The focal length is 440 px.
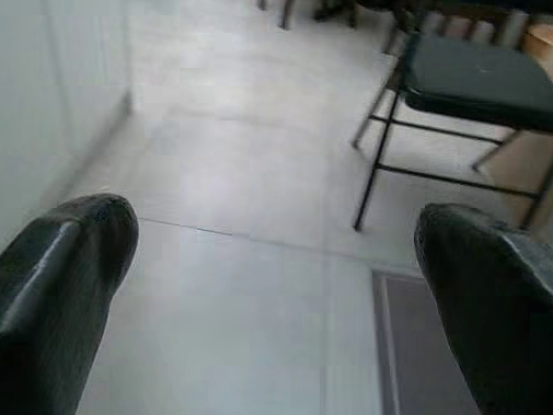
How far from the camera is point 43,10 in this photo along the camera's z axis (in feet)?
2.823

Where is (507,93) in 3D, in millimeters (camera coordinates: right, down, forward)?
(530, -262, 1048)

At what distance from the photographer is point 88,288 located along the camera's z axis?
0.074m

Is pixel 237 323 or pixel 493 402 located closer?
pixel 493 402

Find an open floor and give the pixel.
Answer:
[229,275]

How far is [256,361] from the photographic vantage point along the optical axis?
85.6 centimetres

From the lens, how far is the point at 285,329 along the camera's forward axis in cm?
91.1

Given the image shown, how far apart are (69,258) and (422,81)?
3.578 ft

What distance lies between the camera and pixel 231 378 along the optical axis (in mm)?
828

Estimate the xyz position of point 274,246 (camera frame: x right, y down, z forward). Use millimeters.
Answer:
(-7, 95, 1072)

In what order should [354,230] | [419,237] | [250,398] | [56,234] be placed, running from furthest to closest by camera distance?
[354,230] > [250,398] > [419,237] > [56,234]

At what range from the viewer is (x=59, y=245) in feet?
0.225

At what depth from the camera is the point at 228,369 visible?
2.754 ft

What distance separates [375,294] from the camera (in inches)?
39.58

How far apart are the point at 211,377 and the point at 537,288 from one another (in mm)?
831

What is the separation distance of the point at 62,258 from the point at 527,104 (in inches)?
44.88

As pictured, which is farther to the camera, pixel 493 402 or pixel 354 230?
pixel 354 230

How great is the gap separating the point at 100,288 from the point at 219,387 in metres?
0.802
